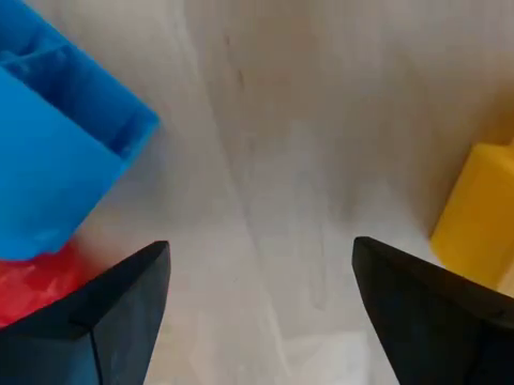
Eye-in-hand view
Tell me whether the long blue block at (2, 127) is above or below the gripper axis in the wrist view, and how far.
4.3 centimetres up

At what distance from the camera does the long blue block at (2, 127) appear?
7.4 centimetres

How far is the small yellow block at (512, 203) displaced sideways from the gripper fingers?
6.0 centimetres right

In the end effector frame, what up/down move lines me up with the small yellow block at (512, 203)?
2.4 centimetres up

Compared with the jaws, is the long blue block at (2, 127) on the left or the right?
left

